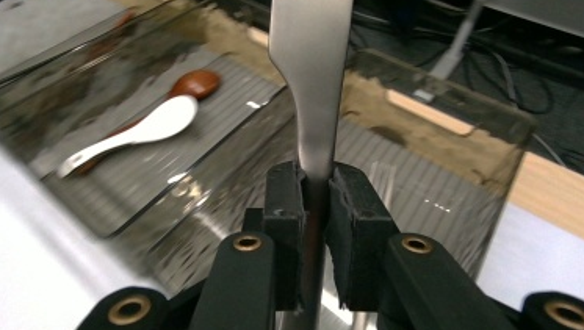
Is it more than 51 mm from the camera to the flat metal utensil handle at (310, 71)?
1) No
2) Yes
2)

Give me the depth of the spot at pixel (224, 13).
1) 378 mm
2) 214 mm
1)

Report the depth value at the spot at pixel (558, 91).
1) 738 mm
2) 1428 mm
2)

